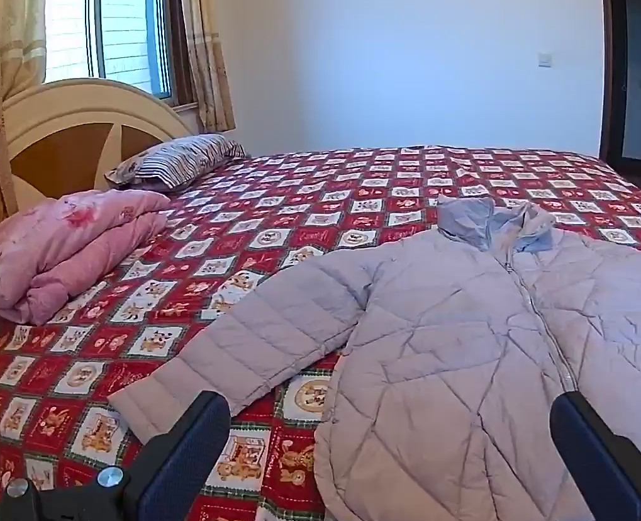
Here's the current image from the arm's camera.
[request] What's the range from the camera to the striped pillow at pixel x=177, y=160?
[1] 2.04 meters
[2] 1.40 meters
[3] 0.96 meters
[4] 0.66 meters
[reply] 2
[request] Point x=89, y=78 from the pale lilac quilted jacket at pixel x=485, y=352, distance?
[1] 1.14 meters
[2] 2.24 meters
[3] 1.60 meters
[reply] 3
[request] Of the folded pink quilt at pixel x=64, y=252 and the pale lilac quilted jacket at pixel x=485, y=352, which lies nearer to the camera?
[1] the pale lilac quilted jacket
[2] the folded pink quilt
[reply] 1
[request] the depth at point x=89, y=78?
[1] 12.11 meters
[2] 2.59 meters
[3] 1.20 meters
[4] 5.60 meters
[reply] 3
